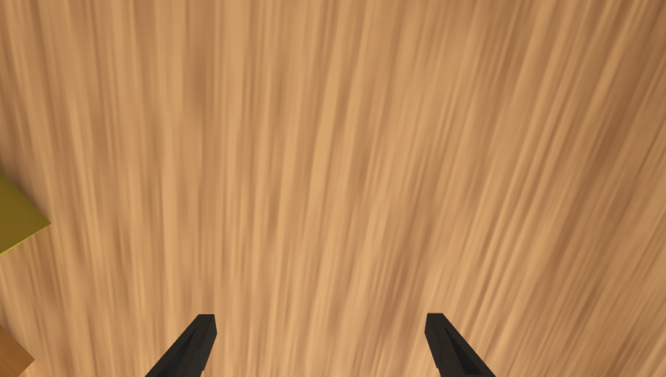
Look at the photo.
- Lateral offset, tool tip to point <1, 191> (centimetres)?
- Left 15.4 cm
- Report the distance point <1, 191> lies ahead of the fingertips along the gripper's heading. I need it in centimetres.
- 6.2 cm
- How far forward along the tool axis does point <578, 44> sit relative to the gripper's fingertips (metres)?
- 0.064 m
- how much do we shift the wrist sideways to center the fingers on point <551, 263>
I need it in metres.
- Right 0.125 m
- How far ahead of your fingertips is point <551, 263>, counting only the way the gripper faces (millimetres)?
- 59 mm
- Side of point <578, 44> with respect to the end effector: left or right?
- Right
